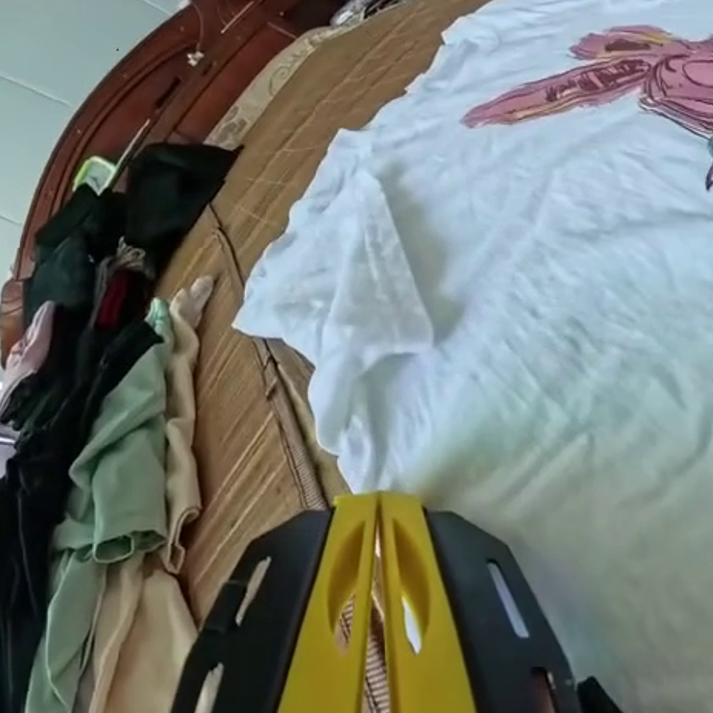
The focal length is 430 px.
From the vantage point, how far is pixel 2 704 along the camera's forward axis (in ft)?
0.783

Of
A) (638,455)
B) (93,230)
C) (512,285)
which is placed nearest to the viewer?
(638,455)

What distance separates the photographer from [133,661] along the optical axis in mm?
280

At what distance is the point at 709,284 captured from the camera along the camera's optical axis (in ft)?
0.474

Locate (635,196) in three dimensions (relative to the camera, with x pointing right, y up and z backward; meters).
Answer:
(0.134, 0.091, -0.194)

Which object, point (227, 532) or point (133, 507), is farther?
point (133, 507)

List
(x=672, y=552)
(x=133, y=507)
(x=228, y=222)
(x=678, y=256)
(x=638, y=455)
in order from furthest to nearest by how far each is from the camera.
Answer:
(x=228, y=222) → (x=133, y=507) → (x=678, y=256) → (x=638, y=455) → (x=672, y=552)

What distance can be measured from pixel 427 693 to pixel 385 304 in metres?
0.207

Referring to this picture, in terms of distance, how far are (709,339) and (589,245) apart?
0.264 feet

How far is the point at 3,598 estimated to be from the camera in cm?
32.6

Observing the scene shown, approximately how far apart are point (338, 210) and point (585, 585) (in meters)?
0.379

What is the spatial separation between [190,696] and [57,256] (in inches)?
72.89

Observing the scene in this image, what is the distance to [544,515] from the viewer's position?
143 millimetres

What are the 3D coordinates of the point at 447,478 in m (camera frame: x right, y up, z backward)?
(0.040, -0.052, -0.184)

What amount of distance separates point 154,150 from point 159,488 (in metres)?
1.684

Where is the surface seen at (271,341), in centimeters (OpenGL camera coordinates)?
(-7.8, 1.6, -41.2)

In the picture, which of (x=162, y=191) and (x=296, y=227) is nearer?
(x=296, y=227)

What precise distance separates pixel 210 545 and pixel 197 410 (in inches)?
8.16

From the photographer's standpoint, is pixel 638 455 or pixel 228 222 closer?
pixel 638 455

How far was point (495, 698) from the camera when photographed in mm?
54

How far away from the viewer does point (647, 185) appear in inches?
7.55

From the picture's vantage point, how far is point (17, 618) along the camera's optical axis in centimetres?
30.8

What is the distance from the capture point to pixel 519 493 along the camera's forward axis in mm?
156
